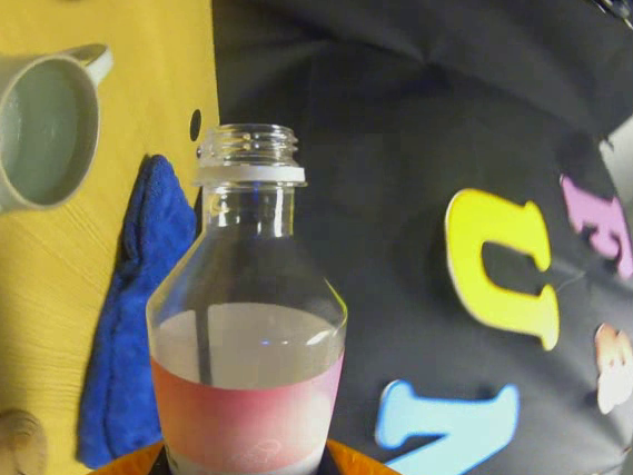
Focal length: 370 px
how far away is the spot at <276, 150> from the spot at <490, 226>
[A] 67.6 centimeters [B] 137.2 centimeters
A
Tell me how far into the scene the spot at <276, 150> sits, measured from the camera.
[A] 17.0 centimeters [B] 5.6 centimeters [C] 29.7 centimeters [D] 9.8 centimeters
D
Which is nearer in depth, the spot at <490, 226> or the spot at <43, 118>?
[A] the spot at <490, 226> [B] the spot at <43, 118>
B
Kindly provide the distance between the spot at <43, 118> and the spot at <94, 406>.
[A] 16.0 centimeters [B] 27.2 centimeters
B
